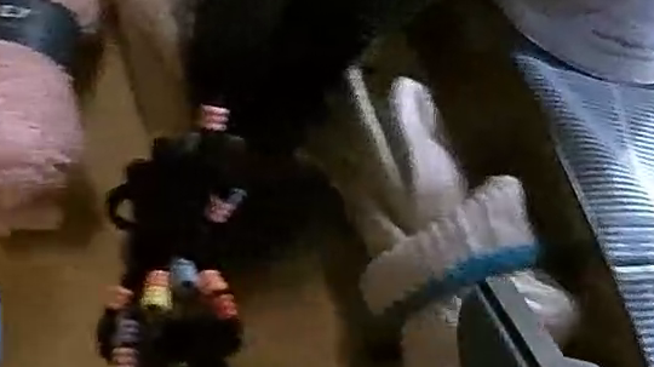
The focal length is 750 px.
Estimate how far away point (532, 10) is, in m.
0.311
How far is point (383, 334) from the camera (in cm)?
22.1
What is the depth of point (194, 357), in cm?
18.5
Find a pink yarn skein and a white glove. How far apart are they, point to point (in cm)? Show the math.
Pink yarn skein: pixel (1, 131), depth ≈ 22.4 cm
White glove: pixel (431, 234), depth ≈ 19.0 cm
Difference in the image plane ≈ 12.7 cm
Depth difference = 22.4 − 19.0 = 3.4 cm
Straight-line distance = √(difference in the image plane² + depth difference²) = √(12.7² + 3.4²) = 13.1 cm
